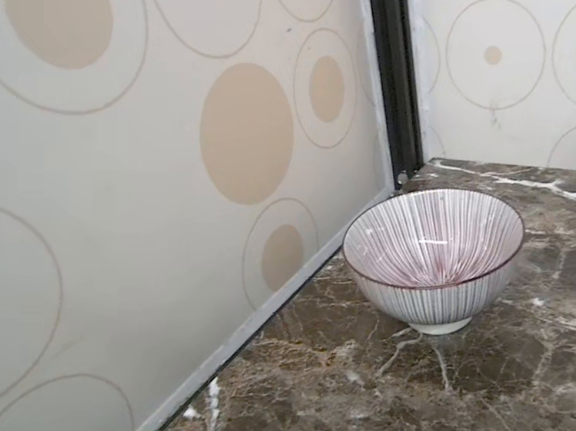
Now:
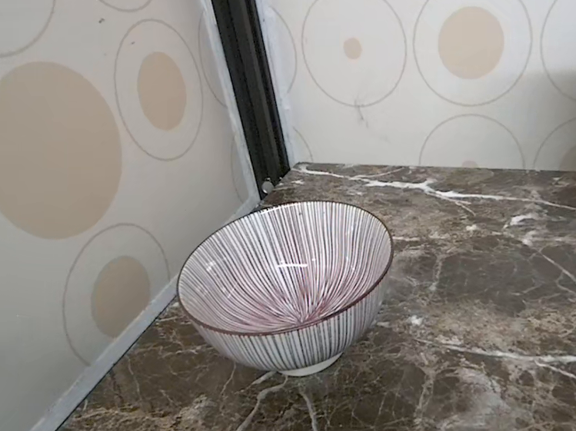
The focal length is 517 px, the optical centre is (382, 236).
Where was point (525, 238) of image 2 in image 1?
out of view
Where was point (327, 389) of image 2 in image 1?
[455, 347]
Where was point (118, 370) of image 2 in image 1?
[285, 313]
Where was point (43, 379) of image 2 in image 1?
[225, 314]
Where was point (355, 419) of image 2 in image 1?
[480, 374]
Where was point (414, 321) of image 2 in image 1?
[536, 302]
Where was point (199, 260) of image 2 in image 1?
[360, 226]
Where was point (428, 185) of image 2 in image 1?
[556, 185]
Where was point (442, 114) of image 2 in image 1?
[575, 119]
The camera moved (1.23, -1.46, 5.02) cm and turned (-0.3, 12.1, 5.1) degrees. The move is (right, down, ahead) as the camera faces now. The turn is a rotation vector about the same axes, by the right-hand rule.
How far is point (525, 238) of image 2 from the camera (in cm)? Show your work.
In image 1: out of view, so can't triangulate
Depth: about 37.4 cm
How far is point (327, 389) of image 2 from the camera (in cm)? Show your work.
In image 1: (455, 347)
Lens distortion: small, but non-square pixels can throw off triangulation
Depth: about 27.9 cm
